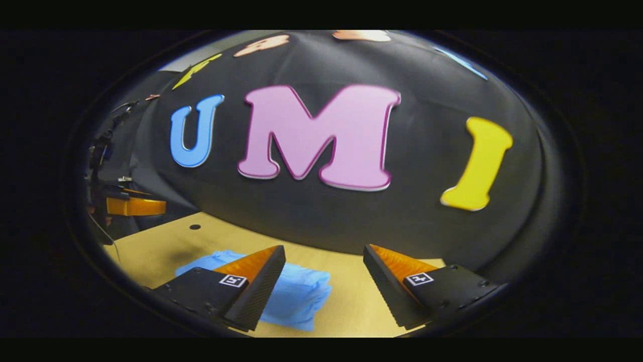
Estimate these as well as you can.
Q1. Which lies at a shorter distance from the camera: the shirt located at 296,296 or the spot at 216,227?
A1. the shirt located at 296,296

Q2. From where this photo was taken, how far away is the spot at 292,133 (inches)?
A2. 14.0 in

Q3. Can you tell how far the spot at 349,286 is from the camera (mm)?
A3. 375 mm

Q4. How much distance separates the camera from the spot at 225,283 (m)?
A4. 0.061 m

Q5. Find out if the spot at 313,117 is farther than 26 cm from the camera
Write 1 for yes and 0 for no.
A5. 1

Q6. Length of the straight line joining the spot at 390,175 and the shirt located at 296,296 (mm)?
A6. 413 mm

